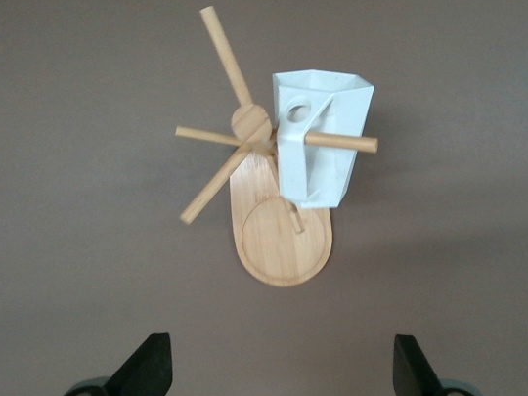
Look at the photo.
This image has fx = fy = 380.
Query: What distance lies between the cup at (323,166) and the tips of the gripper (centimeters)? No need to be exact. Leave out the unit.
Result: 16
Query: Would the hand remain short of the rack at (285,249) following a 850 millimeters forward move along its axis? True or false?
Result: False
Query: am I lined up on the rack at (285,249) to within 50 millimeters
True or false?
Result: True
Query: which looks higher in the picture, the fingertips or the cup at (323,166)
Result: The cup at (323,166)
